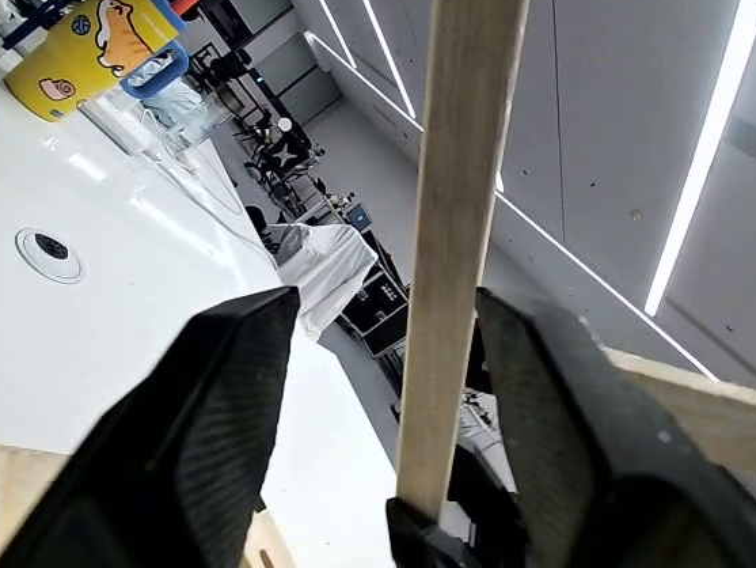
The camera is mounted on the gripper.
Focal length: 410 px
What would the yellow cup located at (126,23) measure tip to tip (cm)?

About 20.6 cm

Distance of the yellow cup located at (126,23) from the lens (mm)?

About 478 mm

